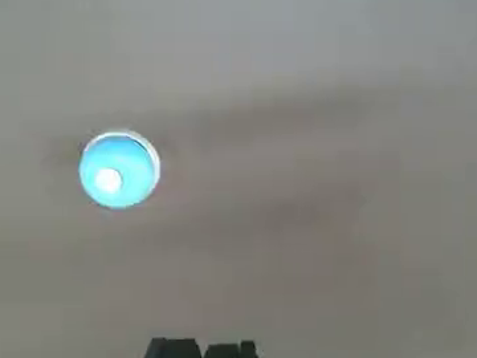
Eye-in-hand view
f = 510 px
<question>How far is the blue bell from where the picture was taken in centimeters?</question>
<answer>~39.5 cm</answer>
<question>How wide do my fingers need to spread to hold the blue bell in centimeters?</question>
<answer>~6.3 cm</answer>
